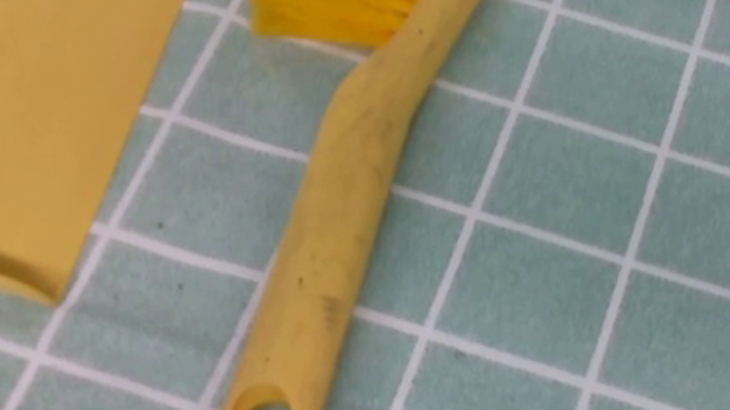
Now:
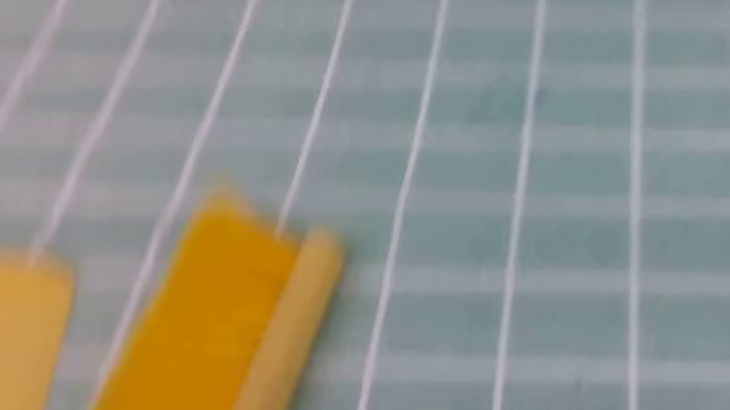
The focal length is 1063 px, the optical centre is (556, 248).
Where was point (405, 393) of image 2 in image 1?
[589, 43]
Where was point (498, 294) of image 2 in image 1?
out of view
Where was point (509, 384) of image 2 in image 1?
[700, 66]
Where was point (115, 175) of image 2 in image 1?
out of view
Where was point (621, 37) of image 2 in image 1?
out of view
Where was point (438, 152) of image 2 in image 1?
out of view
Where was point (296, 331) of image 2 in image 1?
out of view
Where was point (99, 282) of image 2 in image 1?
out of view
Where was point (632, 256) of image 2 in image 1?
out of view
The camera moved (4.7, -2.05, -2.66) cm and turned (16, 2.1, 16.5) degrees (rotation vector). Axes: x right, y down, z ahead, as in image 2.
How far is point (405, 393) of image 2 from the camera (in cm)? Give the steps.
In image 1: (589, 43)
Lens distortion: small
With the camera's turn undone = (589, 43) rotated by (-16, -2.1, -16.5) degrees = (534, 343)
Parallax in x = 534 - 405 = 129 px
Pixels from centre = 534 - 556 = -22 px
Depth = (focal length × move right - pixels from centre × move ahead) / parallax = (1063 × 4.7 - (-22) × (-2.66)) / 129 = (4996.1 - 58.52) / 129 = 4937.58 / 129 = 38.3 cm
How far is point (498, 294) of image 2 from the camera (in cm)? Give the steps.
In image 1: out of view, so can't triangulate
Depth ≈ 41.3 cm
